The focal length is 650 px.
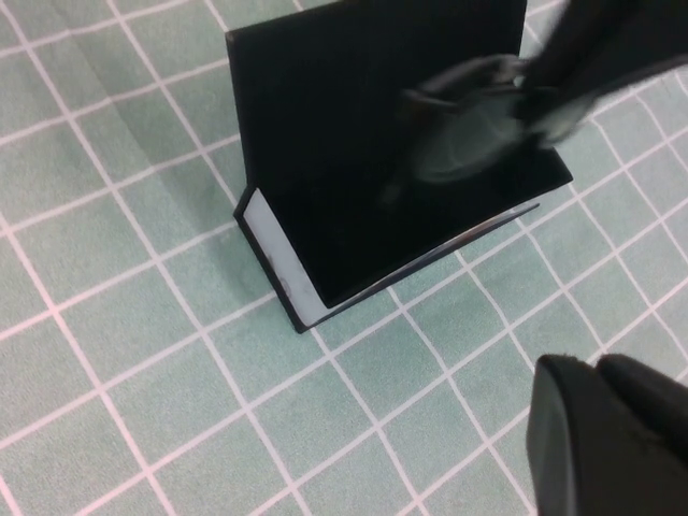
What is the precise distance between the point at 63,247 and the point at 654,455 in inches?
10.40

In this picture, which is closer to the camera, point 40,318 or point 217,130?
point 40,318

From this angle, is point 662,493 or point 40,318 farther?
point 40,318

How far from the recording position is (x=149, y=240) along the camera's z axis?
0.988ft

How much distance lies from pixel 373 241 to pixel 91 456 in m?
0.151

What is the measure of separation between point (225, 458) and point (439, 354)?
0.388ft

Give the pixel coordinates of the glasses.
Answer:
(474, 130)

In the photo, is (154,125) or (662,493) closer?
(662,493)

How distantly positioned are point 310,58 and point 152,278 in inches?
4.74

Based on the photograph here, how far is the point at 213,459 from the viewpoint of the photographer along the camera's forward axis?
282 mm

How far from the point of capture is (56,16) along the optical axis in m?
0.319

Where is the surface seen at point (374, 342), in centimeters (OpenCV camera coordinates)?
(1.7, 3.7, 32.4)

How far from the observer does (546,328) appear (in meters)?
0.361

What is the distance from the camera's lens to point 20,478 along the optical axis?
0.841ft

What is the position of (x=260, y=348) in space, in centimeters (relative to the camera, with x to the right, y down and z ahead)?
(-3.7, 3.8, 30.3)

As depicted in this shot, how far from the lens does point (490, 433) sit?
330 mm

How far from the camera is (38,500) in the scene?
25.6 centimetres

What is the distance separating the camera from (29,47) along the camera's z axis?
1.017 feet
